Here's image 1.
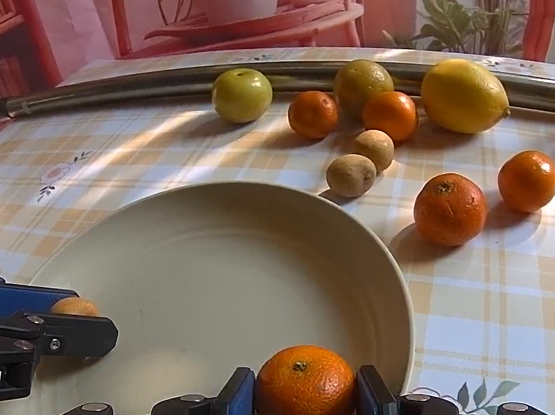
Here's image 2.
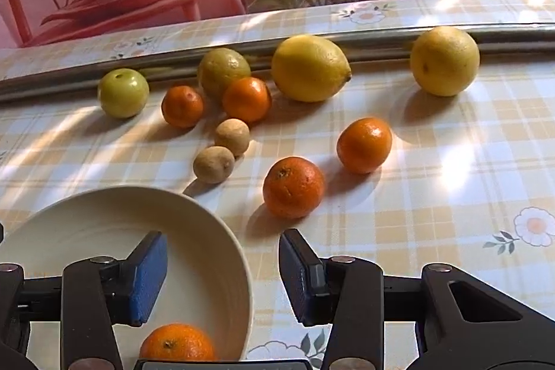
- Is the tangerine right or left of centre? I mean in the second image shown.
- Left.
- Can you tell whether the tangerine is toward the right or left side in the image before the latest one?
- Right.
